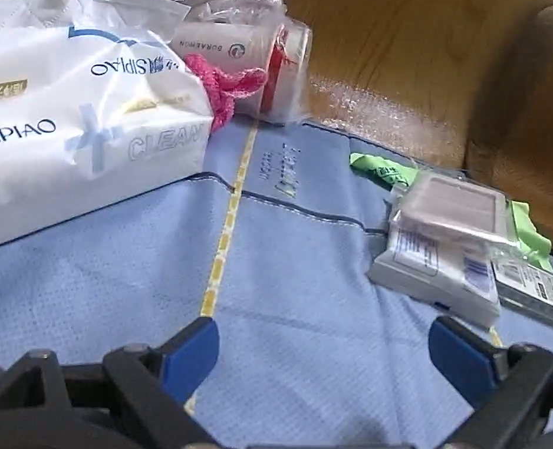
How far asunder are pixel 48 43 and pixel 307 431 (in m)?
0.191

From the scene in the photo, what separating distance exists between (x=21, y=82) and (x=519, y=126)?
48.8 cm

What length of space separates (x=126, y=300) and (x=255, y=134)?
21.0 cm

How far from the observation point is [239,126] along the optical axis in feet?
1.145

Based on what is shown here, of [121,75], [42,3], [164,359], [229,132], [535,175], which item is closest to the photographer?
[164,359]

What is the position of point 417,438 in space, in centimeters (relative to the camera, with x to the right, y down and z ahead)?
(5.3, 8.4, 15.1)

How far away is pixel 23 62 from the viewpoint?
158 mm

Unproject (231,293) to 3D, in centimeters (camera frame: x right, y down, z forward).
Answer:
(-2.0, 3.0, 18.9)

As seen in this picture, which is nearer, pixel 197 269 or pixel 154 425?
pixel 154 425

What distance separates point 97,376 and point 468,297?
19.8cm

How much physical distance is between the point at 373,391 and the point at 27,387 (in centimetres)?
13.2

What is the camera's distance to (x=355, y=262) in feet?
0.780

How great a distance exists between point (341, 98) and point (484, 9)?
7.70 inches

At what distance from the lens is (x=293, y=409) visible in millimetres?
149

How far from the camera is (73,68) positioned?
0.180 meters

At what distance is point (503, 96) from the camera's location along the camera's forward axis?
44.4 centimetres

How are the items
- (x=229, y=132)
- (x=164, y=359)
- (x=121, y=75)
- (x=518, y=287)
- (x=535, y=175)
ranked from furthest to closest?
(x=535, y=175), (x=229, y=132), (x=518, y=287), (x=121, y=75), (x=164, y=359)

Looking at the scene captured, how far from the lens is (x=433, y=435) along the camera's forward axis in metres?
0.154

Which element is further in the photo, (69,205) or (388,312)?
(388,312)

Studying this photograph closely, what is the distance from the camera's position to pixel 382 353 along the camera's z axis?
18.6 centimetres

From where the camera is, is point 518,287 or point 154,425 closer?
point 154,425

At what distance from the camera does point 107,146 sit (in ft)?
0.609

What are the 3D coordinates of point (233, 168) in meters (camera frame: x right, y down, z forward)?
(-0.028, -0.037, 0.286)
